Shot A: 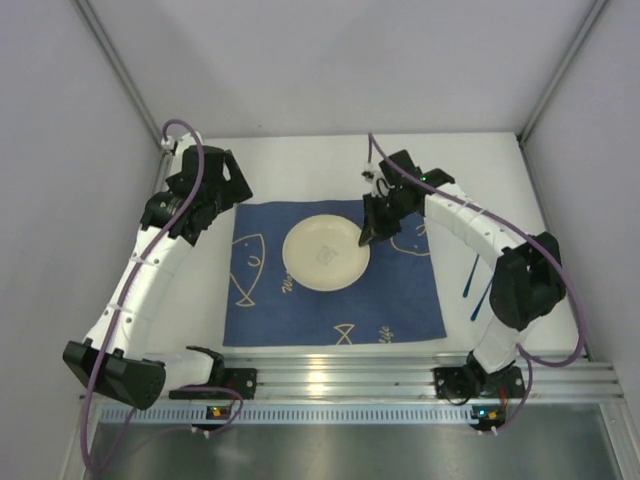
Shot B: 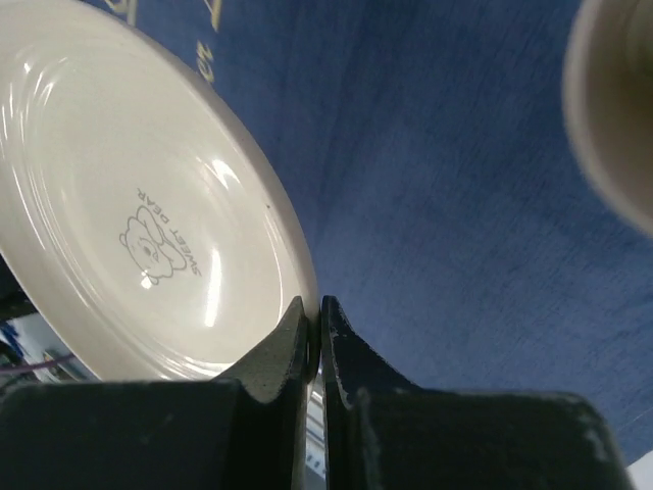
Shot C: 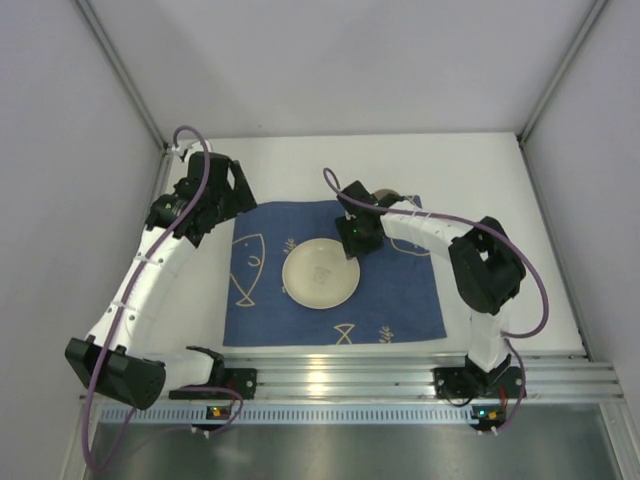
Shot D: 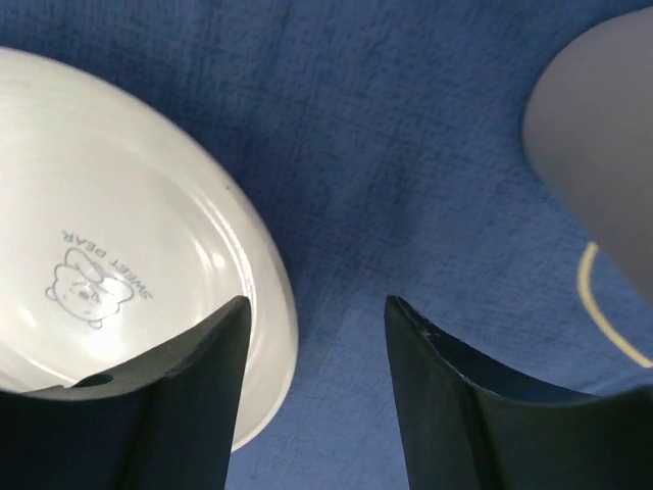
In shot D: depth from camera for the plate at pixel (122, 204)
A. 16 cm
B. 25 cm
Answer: A
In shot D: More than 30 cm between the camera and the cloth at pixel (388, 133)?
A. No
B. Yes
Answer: A
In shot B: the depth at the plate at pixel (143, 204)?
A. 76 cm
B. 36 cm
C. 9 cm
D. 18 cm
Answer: D
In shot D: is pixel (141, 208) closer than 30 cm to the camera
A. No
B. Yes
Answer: B
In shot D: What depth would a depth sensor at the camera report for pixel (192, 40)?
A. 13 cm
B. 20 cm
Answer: A
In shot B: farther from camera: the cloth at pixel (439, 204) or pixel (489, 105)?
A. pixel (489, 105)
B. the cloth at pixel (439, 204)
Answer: B
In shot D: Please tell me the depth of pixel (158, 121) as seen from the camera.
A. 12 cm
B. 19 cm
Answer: A
